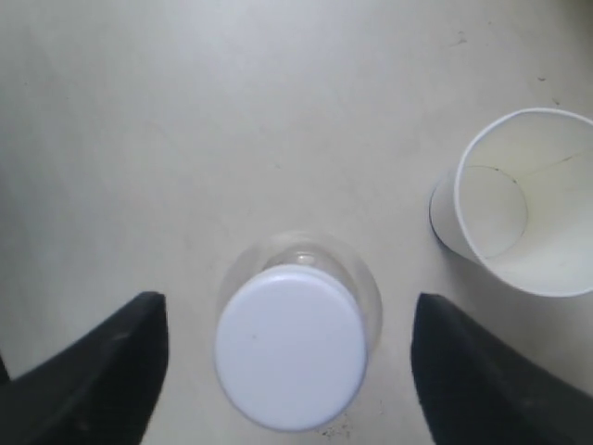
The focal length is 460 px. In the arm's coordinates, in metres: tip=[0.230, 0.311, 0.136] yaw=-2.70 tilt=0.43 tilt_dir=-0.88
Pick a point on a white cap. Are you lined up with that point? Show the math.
White cap: pixel (291, 347)
Going straight down, the gripper lands at: (293, 324)
Error right in the picture ≈ 0.000 m
Error up in the picture ≈ -0.004 m
Picture right, in the arm's axes = (cos(yaw), sin(yaw)) = (cos(-2.70), sin(-2.70)) = (-0.904, -0.427)
Picture up, in the arm's axes = (-sin(yaw), cos(yaw)) = (0.427, -0.904)
Move = error right × picture right + error up × picture up = 0.000 × (-0.904, -0.427) + (-0.004) × (0.427, -0.904) = (-0.002, 0.004) m
Target = tip + move = (0.230, 0.311) + (-0.002, 0.004) = (0.228, 0.315) m
Distance to move = √((-0.002)² + 0.004²) = 0.004 m
Lined up (within 0.02 m)? 0.004 < 0.02, so yes
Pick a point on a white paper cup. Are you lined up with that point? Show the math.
White paper cup: pixel (513, 208)
Going straight down, the gripper lands at: (293, 324)
Error right in the picture ≈ 0.111 m
Error up in the picture ≈ 0.040 m
Picture right, in the arm's axes = (cos(yaw), sin(yaw)) = (cos(-2.70), sin(-2.70)) = (-0.904, -0.427)
Picture up, in the arm's axes = (-sin(yaw), cos(yaw)) = (0.427, -0.904)
Move = error right × picture right + error up × picture up = 0.111 × (-0.904, -0.427) + 0.040 × (0.427, -0.904) = (-0.083, -0.084) m
Target = tip + move = (0.230, 0.311) + (-0.083, -0.084) = (0.147, 0.227) m
Distance to move = √((-0.083)² + (-0.084)²) = 0.118 m
Lined up (within 0.02 m)? 0.118 ≥ 0.02, so no
